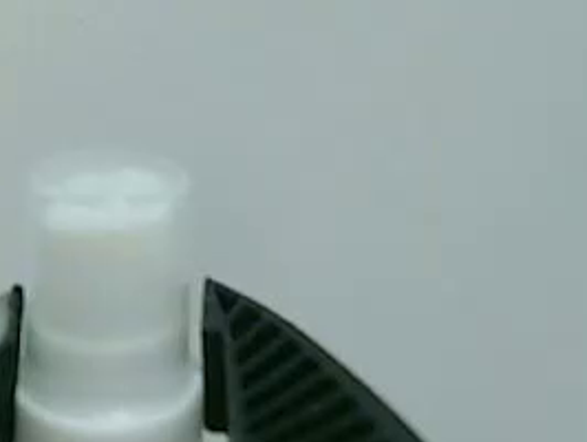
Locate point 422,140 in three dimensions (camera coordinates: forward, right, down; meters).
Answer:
(0.717, 0.090, -0.057)

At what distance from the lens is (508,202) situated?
2.564 ft

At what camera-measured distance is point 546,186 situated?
79.7 centimetres

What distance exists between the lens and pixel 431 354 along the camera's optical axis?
79.1cm

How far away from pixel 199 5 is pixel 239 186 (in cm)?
12.3

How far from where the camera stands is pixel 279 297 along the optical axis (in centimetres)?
69.3

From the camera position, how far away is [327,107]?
66.5 centimetres

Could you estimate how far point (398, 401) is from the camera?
787 mm

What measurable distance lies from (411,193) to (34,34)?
1.005 feet

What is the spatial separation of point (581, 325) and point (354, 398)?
801mm

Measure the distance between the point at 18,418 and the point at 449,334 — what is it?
0.690 meters

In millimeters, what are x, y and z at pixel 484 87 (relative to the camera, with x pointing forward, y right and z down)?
(732, 135, -96)

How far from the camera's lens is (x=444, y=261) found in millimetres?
767

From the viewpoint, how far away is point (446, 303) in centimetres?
78.3

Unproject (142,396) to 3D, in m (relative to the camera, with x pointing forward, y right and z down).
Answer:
(0.125, -0.019, 0.022)

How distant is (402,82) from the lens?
691 mm

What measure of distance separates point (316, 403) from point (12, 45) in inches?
18.56
